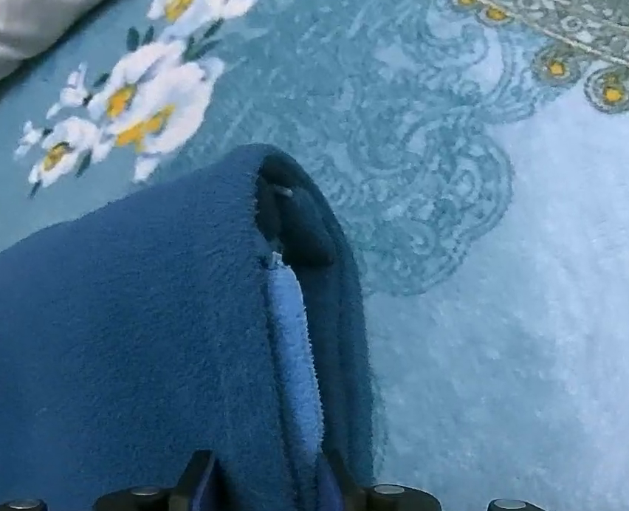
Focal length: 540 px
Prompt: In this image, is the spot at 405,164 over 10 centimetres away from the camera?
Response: Yes

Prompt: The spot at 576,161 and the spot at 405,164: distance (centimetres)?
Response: 6.8 centimetres

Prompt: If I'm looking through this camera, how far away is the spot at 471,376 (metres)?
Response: 0.187 metres

